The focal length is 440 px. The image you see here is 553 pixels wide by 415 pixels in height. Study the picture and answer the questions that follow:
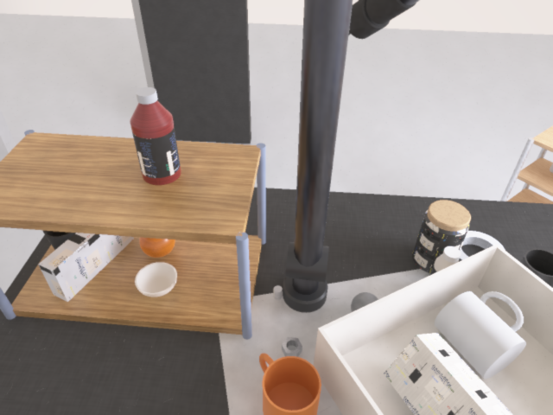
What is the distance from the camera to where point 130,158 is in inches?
31.11

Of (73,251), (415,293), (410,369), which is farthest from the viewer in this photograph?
(73,251)

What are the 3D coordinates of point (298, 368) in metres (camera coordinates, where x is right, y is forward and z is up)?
(0.036, 0.706, -0.260)

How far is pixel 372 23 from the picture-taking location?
2.674ft

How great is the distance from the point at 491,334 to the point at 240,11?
2.217m

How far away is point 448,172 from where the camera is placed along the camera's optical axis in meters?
2.778

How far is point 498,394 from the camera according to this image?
0.729 meters

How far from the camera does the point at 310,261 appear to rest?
773 millimetres

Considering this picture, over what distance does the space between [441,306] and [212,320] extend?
17.59 inches

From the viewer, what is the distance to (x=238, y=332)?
0.808m

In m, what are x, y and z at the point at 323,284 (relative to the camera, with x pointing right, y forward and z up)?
(0.092, 0.859, -0.152)

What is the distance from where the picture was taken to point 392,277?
3.025 ft

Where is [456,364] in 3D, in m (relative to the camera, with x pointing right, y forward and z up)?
(0.275, 0.668, -0.239)

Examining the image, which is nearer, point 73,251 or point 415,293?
point 415,293

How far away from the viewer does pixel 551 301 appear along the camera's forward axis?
2.475 ft

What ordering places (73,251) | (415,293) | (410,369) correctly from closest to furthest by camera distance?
(410,369)
(415,293)
(73,251)

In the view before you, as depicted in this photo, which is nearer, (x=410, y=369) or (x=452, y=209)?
(x=410, y=369)

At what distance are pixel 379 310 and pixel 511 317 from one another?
29.9 centimetres

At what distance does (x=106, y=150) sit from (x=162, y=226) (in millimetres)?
246

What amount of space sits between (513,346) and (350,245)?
1.263 ft

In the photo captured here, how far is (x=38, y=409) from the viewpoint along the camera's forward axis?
70.4 centimetres

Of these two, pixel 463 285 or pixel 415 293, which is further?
pixel 463 285

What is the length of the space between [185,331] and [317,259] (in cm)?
28.2
